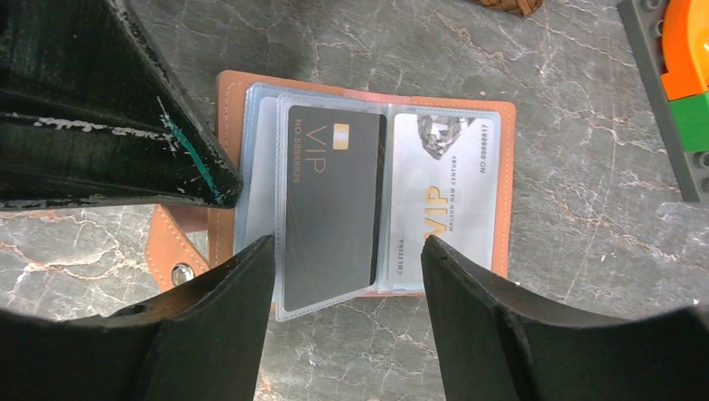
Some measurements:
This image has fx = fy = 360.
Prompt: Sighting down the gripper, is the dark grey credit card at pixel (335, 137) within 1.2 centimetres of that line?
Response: No

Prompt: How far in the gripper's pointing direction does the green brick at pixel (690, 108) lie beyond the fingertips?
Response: Approximately 8.3 centimetres

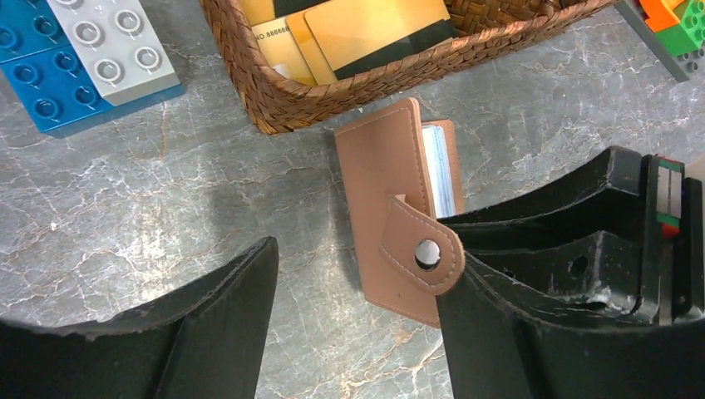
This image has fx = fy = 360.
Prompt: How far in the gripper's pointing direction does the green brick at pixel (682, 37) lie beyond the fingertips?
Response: Approximately 21.2 centimetres

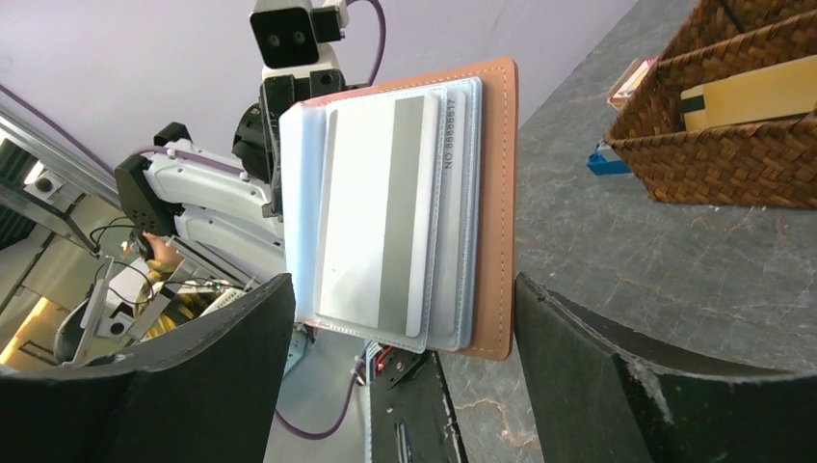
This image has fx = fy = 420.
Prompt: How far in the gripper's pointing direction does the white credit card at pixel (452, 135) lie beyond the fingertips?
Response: Approximately 3.2 centimetres

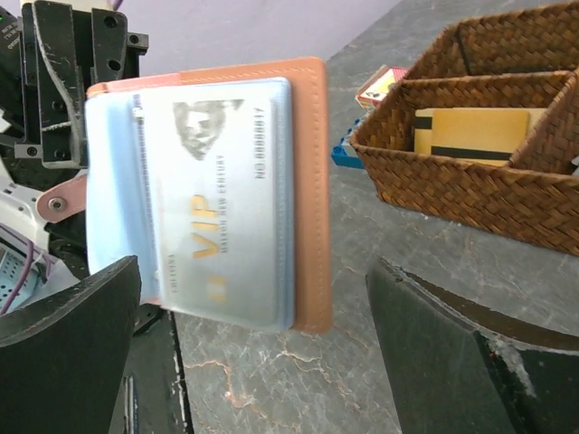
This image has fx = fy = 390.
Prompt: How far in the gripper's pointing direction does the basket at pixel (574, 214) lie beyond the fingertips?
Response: Approximately 7.0 centimetres

